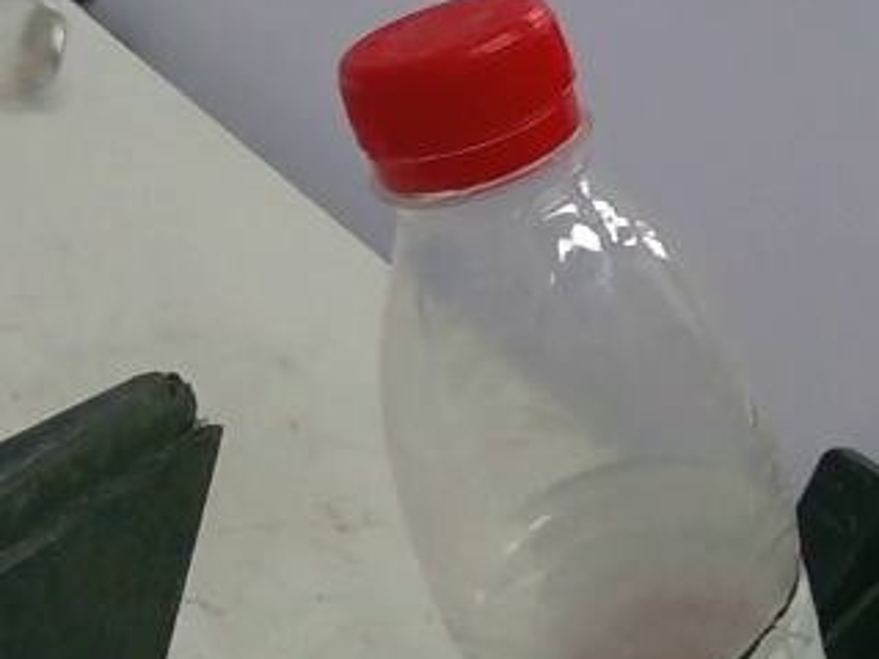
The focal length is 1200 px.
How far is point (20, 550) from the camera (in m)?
0.102
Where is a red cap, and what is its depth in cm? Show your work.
Pixel: (461, 84)
Edges: (353, 131), (572, 58)
Size in pixels = sqrt((572 - 353)^2 + (131 - 58)^2) = 231 px
Physical size: about 3.0 cm
Distance = focal length * physical size / size in pixels = 1200 * 3.0 / 231 = 15.6 cm
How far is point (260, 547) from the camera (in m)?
0.585
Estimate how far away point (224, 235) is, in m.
0.792
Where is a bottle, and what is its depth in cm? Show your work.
Pixel: (599, 519)
Edges: (413, 536), (758, 421)
Size in pixels = sqrt((758 - 413)^2 + (536 - 421)^2) = 364 px
Physical size: about 5.7 cm
Distance = focal length * physical size / size in pixels = 1200 * 5.7 / 364 = 18.8 cm
